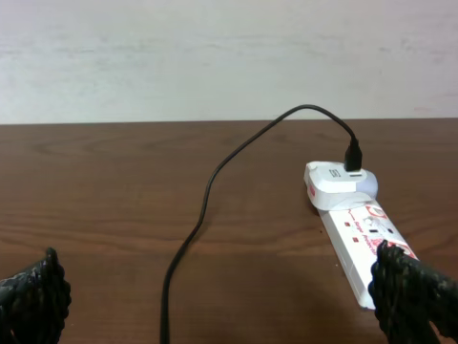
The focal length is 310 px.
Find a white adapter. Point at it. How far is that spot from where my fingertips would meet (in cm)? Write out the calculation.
Where the fingertips would meet: at (212, 284), depth ≈ 9.5 cm
White adapter: at (342, 190), depth ≈ 32.2 cm
Ahead = object depth - fingertip depth = 32.2 - 9.5 = 22.7 cm
Right of the fingertips ≈ 13.5 cm
Down from the fingertips ≈ -1.4 cm
Straight-line distance = √(ahead² + right² + down²) = √(22.7² + 13.5² + (-1.4)²) = 26.4 cm
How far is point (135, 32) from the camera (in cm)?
53.3
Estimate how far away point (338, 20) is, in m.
0.517
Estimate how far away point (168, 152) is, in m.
0.507
